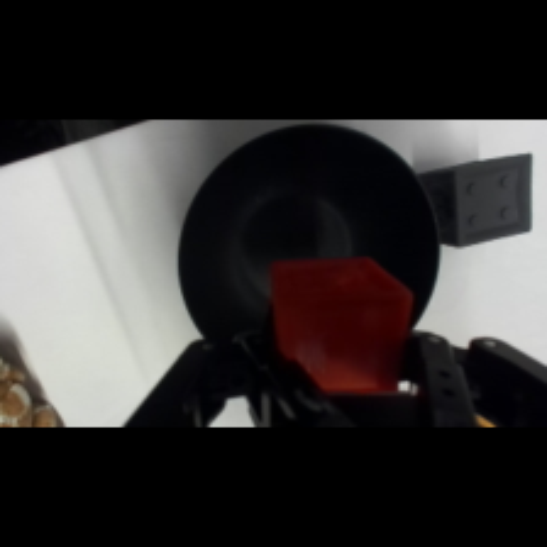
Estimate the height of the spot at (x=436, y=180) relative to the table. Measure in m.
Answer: 0.034 m.
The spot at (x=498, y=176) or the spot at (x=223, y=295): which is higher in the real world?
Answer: The spot at (x=498, y=176).
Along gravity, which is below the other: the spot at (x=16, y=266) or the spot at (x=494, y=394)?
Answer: The spot at (x=16, y=266).
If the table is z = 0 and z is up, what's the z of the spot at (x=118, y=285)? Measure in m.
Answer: 0.000 m.
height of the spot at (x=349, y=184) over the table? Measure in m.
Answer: 0.016 m.
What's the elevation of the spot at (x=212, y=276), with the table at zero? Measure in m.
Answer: 0.032 m.
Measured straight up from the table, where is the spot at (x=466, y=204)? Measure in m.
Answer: 0.051 m.
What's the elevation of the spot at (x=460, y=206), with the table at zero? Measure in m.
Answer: 0.051 m.
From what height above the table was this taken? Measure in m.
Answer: 0.258 m.
